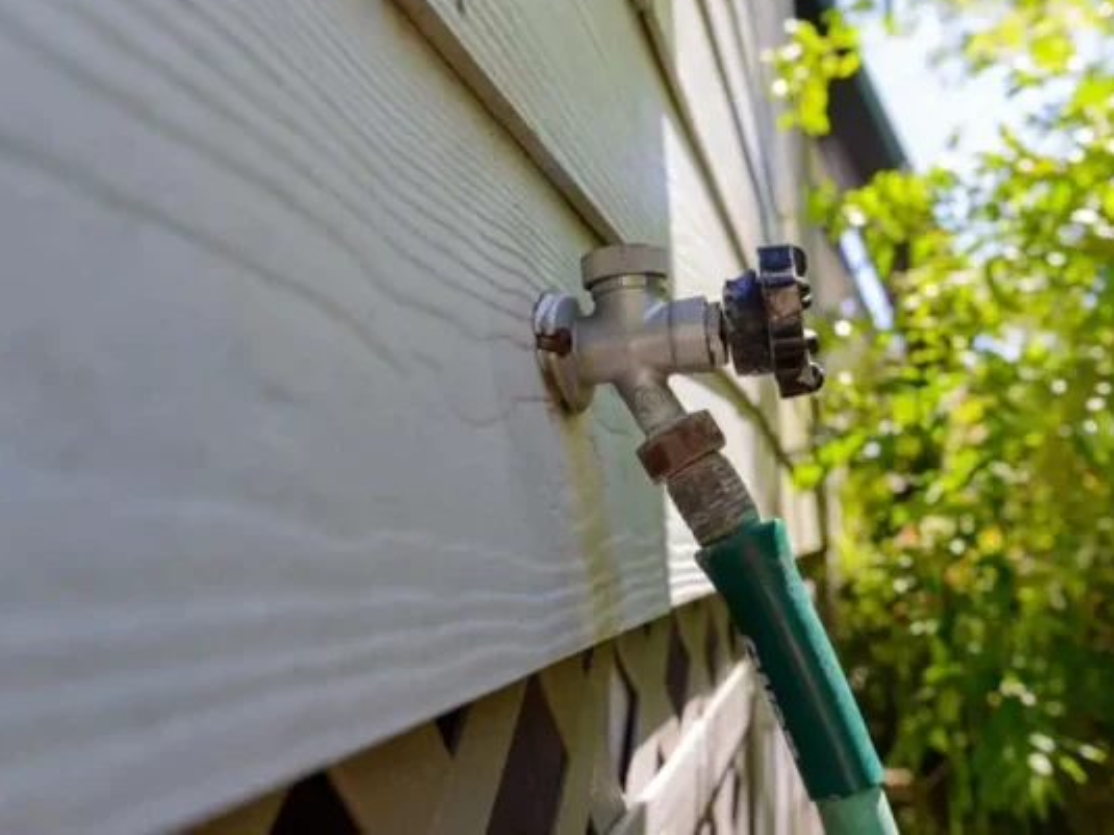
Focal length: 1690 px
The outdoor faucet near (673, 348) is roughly 4.6 inches across.
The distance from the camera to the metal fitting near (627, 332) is 26.4 inches.
